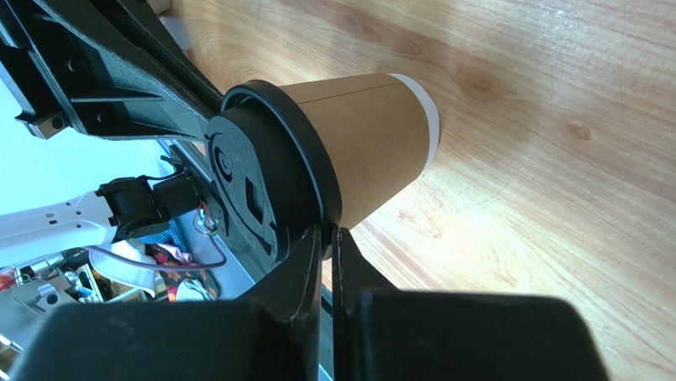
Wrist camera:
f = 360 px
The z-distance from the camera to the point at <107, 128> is 19.6 cm.
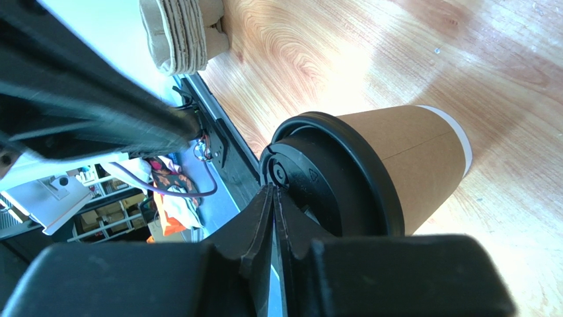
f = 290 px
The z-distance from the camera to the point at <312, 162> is 11.7 cm.
